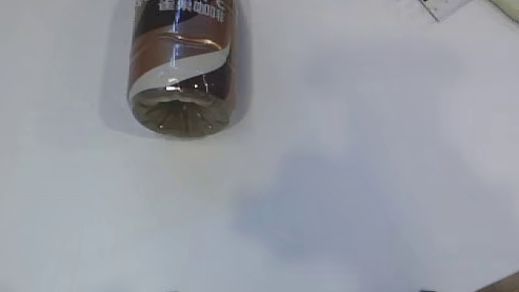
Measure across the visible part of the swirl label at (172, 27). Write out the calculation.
Physical span ≈ 5.3 cm
Opposite edges: (133, 27), (232, 28)
Span in the image = √((232 − 133)² + (28 − 27)²) = 99 px
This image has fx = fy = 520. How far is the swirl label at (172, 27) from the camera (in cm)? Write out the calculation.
Distance = focal length × physical span ÷ span in the image = 520 × 5.3 ÷ 99 = 27.8 cm
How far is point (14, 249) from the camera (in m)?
0.291
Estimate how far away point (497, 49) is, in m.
0.356
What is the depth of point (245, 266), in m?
0.302
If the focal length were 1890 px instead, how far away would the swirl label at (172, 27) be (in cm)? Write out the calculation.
Distance = focal length × physical span ÷ span in the image = 1890 × 5.3 ÷ 99 = 101.2 cm
